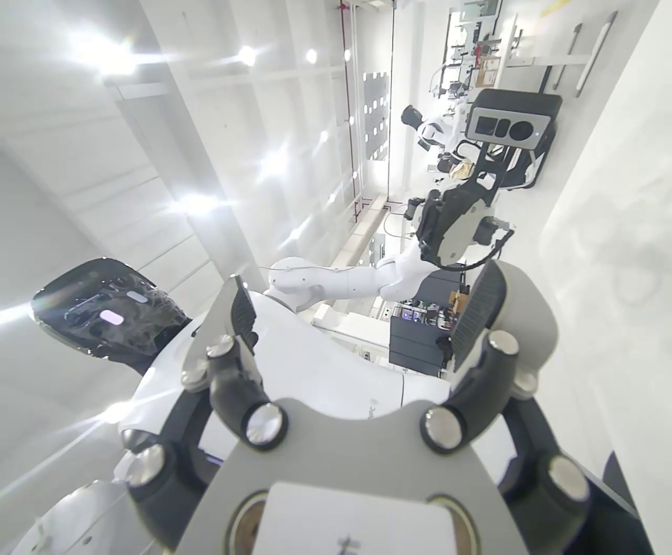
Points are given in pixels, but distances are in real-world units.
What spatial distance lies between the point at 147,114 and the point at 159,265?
6.731 feet

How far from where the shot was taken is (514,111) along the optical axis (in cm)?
19.4

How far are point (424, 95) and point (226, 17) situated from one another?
429.5 cm

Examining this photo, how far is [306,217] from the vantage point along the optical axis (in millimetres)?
5755

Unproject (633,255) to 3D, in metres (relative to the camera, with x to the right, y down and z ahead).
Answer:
(0.316, -0.005, 0.265)

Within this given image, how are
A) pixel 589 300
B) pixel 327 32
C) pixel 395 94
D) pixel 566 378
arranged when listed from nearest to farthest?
pixel 589 300
pixel 566 378
pixel 327 32
pixel 395 94

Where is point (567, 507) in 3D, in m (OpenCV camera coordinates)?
(0.046, 0.054, 0.051)

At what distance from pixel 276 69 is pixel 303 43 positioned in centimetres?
91.7

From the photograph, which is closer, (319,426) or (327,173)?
(319,426)

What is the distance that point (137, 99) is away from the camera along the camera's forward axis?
9.721 ft

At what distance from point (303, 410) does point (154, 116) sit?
4508mm

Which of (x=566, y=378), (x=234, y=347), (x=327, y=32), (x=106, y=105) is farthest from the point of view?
(x=327, y=32)

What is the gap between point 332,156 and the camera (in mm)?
5975

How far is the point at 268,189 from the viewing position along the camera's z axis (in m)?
4.682

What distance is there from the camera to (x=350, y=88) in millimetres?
5932

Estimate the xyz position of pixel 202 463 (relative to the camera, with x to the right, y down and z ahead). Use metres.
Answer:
(-0.042, 0.056, 0.064)

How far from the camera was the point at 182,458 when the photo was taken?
6.0cm

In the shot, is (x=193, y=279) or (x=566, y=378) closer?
(x=566, y=378)

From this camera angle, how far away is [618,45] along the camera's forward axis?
149.5cm

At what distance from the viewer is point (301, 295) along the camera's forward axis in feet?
1.902

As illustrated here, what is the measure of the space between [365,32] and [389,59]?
0.830m

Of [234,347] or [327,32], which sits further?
[327,32]

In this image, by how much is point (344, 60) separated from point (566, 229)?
23.182 ft
